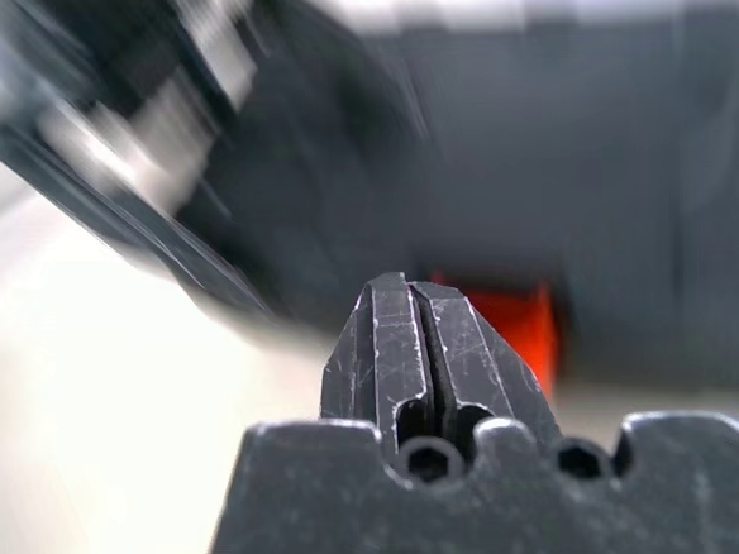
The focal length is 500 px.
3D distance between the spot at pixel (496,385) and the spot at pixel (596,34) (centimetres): 15.4
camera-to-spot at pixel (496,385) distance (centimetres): 6.4
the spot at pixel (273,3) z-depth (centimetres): 17.2
